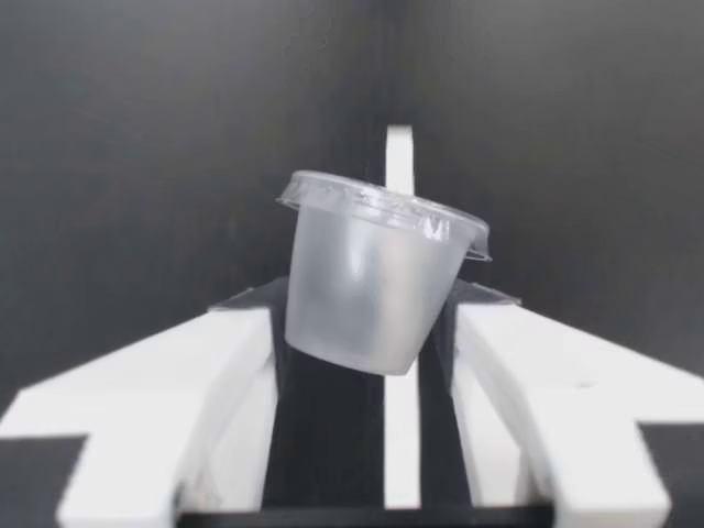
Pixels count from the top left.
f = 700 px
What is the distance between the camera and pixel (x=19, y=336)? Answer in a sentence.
I'd estimate 20.6 centimetres.
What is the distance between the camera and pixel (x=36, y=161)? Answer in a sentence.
I'd estimate 23.9 centimetres.
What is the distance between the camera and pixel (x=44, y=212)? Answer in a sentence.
I'd estimate 22.9 centimetres.
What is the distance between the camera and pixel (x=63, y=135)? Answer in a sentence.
I'd estimate 24.5 centimetres.
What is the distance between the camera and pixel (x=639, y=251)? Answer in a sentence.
I'd estimate 22.5 centimetres.
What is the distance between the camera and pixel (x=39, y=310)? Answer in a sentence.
I'd estimate 21.1 centimetres.
